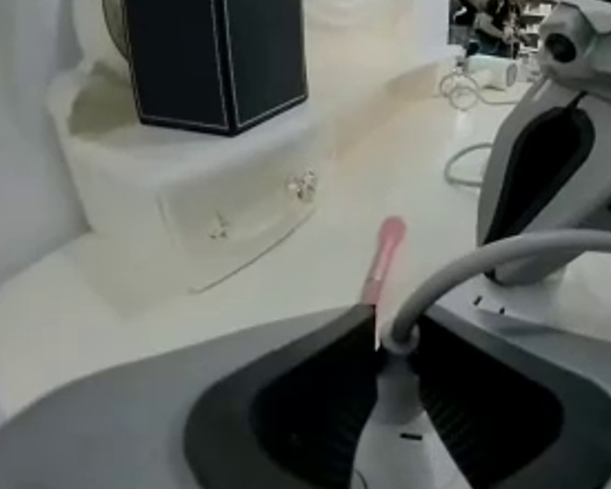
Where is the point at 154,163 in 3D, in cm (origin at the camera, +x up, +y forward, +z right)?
(4.0, 18.1, -8.3)

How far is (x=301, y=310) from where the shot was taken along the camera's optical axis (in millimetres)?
216

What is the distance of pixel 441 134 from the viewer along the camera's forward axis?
411mm

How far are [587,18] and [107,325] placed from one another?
31.9cm

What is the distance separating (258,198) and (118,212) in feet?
0.292

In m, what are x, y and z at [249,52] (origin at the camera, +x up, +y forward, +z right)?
(0.107, 0.176, -0.037)

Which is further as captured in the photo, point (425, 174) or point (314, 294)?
point (425, 174)

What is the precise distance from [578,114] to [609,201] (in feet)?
0.162

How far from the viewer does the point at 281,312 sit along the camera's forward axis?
21.7cm

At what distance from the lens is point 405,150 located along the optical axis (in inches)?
15.13

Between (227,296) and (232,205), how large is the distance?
0.200 feet

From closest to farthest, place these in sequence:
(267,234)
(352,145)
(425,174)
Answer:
(267,234) → (425,174) → (352,145)

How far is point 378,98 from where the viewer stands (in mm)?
393

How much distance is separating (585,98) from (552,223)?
6.8cm

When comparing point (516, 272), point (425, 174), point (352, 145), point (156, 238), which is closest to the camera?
point (516, 272)

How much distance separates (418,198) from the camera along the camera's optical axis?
11.66 inches

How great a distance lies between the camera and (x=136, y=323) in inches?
8.68

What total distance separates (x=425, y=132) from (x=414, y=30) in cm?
40.4

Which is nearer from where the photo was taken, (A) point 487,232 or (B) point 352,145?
(A) point 487,232

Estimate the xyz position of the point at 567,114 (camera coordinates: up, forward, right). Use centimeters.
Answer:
(5.9, 12.5, 13.0)

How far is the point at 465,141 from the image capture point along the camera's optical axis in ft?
1.244

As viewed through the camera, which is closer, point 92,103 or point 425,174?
point 92,103

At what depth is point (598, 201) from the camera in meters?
0.104
